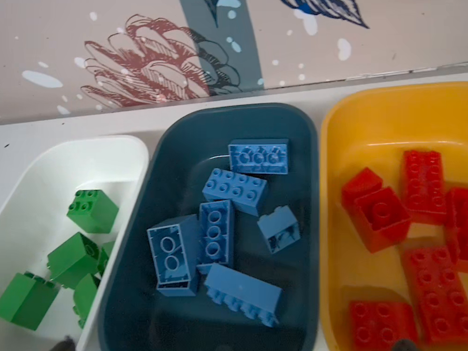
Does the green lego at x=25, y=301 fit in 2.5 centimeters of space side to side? no
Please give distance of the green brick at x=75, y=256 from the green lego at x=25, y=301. 5.7 centimeters
